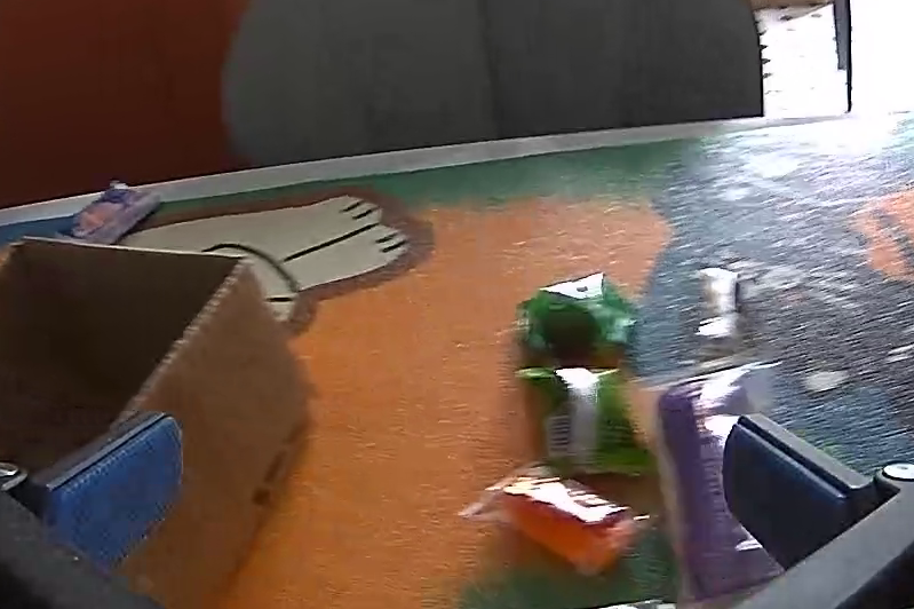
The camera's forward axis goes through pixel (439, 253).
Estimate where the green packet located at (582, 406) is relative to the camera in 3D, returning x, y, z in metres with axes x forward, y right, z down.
(0.324, 0.053, 0.075)
